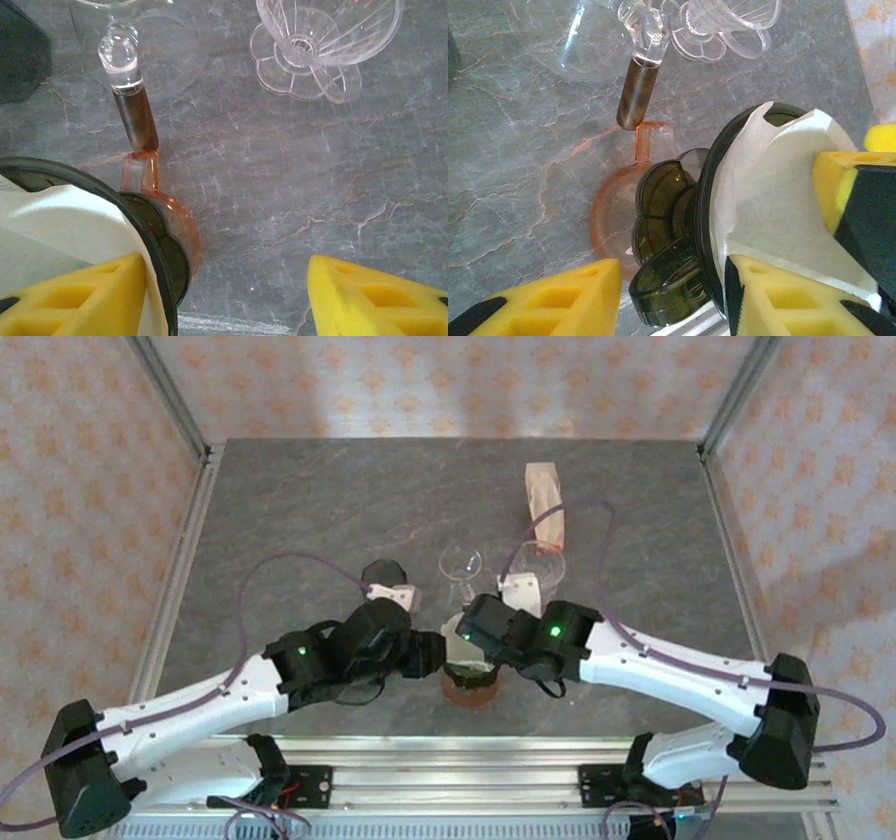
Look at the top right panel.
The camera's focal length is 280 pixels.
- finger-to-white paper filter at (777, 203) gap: 0.05 meters
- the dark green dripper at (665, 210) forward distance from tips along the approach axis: 0.07 meters
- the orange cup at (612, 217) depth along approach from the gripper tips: 0.13 meters
